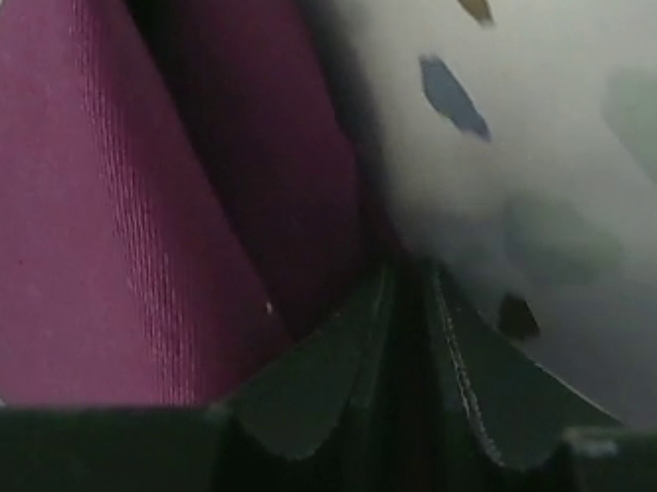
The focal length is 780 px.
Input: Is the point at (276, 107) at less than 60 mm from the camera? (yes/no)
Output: no
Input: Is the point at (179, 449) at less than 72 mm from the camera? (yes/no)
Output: yes
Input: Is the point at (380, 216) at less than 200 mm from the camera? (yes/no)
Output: yes
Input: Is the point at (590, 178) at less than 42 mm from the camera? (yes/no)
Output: no
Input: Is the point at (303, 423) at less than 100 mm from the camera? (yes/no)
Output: yes
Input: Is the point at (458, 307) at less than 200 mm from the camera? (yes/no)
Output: yes
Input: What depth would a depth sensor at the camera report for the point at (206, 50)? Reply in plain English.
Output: The depth of the point at (206, 50) is 121 mm.
